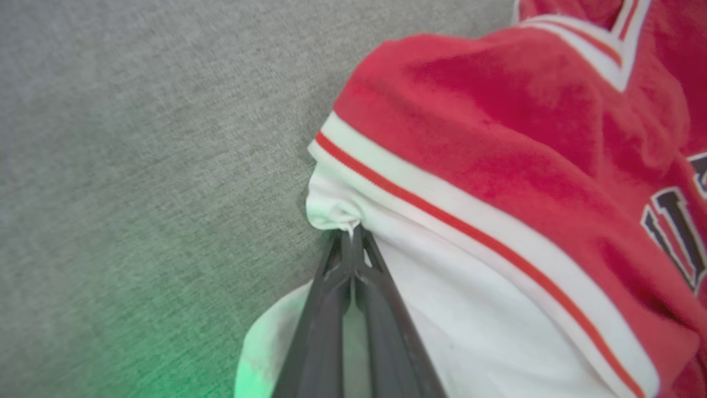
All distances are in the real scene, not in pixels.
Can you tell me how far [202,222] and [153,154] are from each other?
34 millimetres

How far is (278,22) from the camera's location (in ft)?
0.40

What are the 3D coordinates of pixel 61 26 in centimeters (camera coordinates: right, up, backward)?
(-12.8, 7.3, -11.3)

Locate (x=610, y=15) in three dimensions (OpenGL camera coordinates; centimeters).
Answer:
(14.9, 10.2, -14.8)

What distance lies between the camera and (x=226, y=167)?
0.350 ft

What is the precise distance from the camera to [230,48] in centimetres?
11.7

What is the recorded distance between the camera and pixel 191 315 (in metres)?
0.10

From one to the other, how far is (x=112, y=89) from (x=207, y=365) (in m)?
0.11

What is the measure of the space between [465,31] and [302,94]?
8.7 cm

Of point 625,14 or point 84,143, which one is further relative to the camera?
point 625,14

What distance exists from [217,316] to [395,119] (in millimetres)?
98

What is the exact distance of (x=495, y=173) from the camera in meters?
0.10

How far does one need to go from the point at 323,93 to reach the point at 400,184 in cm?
5.2

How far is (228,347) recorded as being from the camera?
9.6 cm

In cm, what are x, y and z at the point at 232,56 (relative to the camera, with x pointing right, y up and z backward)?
(-5.1, 5.8, -11.6)

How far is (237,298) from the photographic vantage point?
9.9 cm

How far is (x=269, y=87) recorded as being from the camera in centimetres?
11.5

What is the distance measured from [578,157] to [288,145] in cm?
12.2

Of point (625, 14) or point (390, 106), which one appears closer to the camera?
point (390, 106)

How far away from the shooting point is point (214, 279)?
0.10 metres
